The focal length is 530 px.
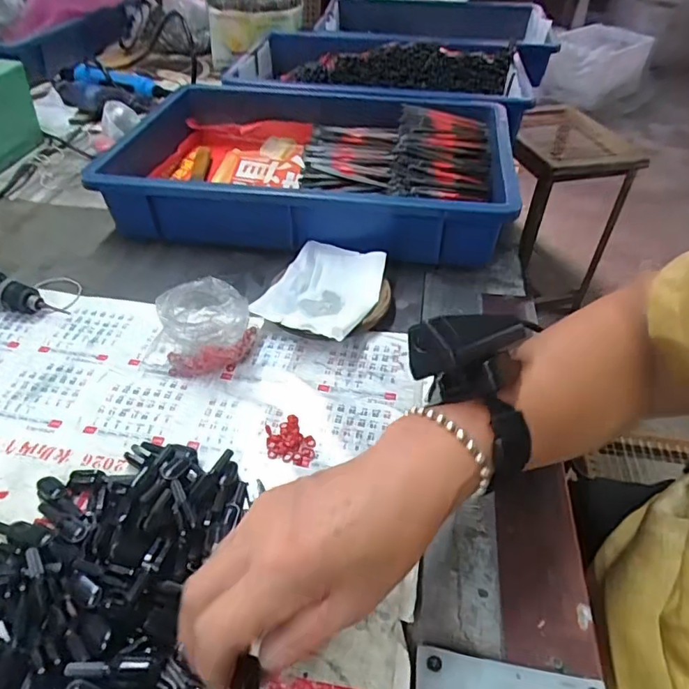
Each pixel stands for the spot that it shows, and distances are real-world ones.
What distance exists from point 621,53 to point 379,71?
2104 millimetres

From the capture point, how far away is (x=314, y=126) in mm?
722

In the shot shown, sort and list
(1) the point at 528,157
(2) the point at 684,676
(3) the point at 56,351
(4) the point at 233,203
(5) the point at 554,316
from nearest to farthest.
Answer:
1. (2) the point at 684,676
2. (3) the point at 56,351
3. (4) the point at 233,203
4. (1) the point at 528,157
5. (5) the point at 554,316

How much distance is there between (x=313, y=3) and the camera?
1.876 meters

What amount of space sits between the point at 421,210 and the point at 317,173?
0.205 meters

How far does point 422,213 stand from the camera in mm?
488

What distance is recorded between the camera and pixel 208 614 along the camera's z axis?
0.723ft

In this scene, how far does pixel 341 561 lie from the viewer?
0.734 feet

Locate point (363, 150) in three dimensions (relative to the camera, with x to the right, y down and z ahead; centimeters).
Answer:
(2.4, -24.0, 66.2)

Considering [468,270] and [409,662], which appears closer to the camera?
[409,662]

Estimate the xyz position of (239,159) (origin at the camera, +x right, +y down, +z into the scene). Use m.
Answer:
(-0.145, -0.255, 0.736)

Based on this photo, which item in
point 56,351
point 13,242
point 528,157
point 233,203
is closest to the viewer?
point 56,351

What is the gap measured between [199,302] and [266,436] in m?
0.147

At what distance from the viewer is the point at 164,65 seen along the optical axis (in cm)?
107.9

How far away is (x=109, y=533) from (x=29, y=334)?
240 mm

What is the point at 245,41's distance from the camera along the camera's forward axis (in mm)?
1035

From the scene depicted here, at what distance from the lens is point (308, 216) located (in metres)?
0.520

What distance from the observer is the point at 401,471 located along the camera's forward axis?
25.5 cm

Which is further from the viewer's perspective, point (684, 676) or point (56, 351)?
point (56, 351)

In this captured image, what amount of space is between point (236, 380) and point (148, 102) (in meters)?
0.644

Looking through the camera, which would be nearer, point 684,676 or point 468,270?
point 684,676

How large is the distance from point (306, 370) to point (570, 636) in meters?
0.256

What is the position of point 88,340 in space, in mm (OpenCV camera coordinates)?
(-226, -3, 471)
